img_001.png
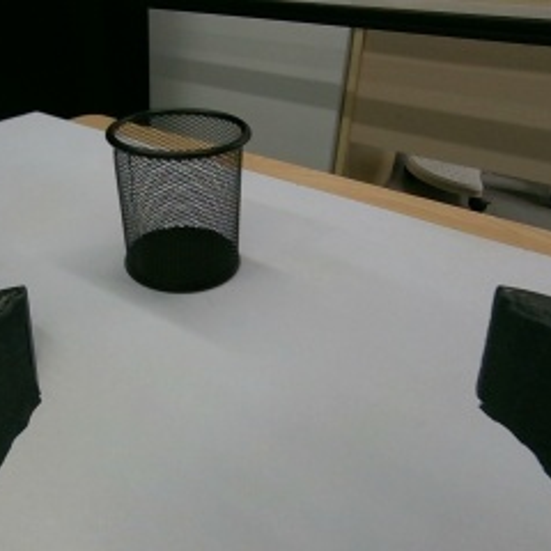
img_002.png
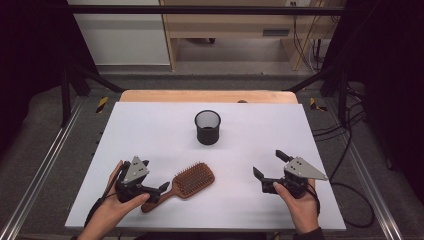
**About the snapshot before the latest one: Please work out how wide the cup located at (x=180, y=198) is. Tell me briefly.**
I'd put it at 75 millimeters.

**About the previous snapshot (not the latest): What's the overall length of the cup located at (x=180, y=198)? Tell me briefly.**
close to 125 millimeters

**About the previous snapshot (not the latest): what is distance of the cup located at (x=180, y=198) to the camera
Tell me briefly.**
It's roughly 294 millimeters from the lens.

